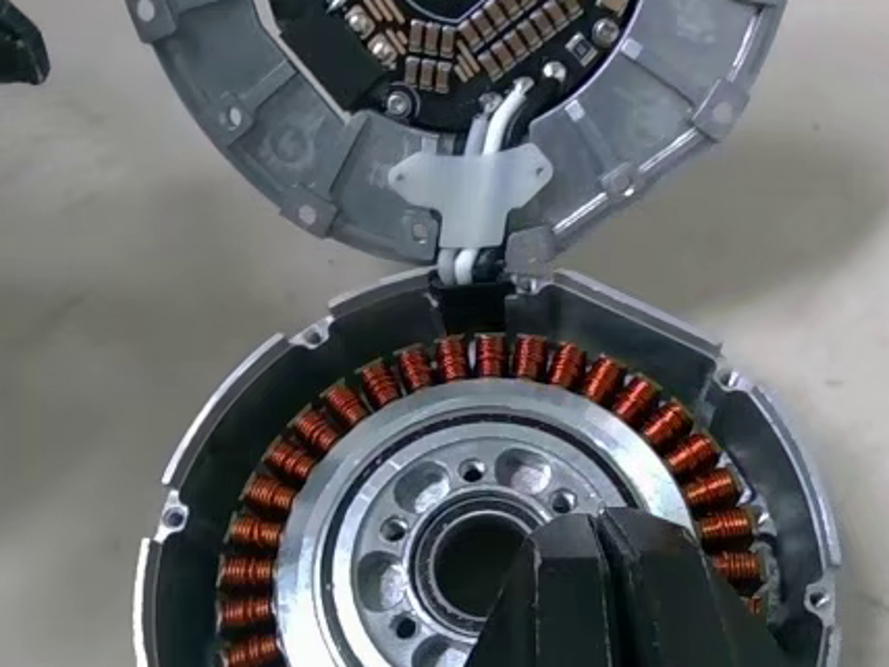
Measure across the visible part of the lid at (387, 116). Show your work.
Physical size ≈ 8.5 cm
Opposite edges: (194, 116), (738, 116)
Apparent size = 738 - 194 = 544 px
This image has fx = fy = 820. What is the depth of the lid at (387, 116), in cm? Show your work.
Distance from the camera = focal length × physical size / apparent size = 820 × 8.5 / 544 = 12.8 cm
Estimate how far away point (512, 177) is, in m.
0.13
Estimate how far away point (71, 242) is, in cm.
18.9
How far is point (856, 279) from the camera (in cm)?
16.8
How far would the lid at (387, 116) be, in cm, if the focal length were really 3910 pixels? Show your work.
Distance from the camera = focal length × physical size / apparent size = 3910 × 8.5 / 544 = 61.1 cm
